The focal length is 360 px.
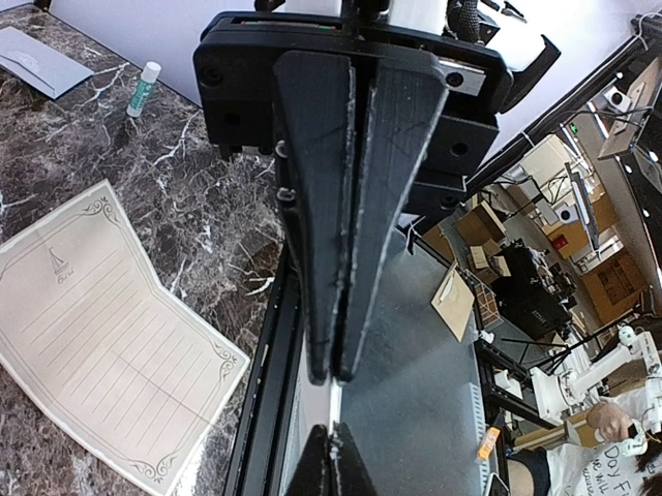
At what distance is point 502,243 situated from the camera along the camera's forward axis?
11.501ft

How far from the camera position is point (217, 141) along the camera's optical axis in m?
0.123

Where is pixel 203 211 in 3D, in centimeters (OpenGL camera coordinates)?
(-16.0, 5.1, -45.8)

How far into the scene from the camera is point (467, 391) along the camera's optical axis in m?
0.617

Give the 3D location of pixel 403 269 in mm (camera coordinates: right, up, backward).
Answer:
(167, -40, -715)

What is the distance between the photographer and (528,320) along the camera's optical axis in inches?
128.47

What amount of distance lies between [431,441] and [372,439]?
13.2cm

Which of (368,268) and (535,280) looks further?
(535,280)

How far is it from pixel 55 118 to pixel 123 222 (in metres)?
0.228

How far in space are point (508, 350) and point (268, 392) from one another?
3123mm

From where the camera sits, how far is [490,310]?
2756 millimetres

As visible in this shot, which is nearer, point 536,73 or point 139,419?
point 139,419

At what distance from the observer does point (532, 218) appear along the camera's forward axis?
4.567 m

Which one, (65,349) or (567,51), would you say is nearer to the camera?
(65,349)

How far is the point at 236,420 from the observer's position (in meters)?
0.325

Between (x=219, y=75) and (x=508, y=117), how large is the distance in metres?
0.675

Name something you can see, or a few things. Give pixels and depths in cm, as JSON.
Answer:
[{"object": "small glue stick", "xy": [143, 88], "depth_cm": 43.1}, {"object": "grey-lavender envelope", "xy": [41, 62], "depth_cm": 38.2}]

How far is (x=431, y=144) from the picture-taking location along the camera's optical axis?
11.6cm
